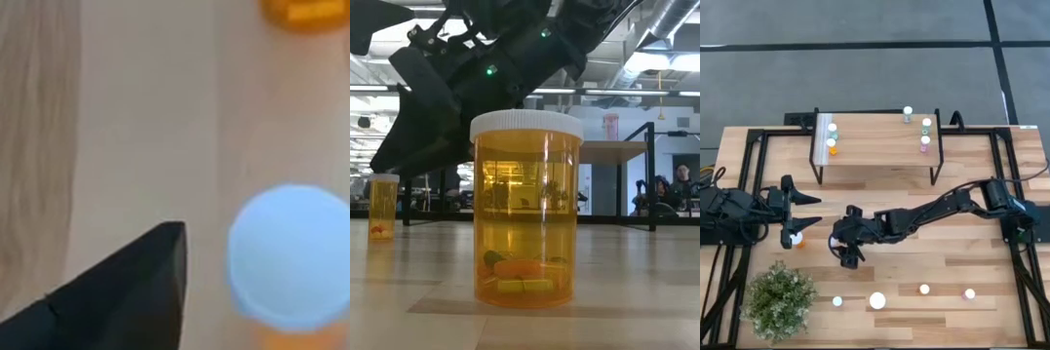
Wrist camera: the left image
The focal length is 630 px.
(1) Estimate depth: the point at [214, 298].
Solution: around 17 cm
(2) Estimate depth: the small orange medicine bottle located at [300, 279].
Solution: around 11 cm
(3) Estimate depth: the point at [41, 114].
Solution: around 21 cm
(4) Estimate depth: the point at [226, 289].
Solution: around 17 cm
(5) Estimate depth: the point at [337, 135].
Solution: around 19 cm
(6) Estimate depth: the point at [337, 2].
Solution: around 20 cm
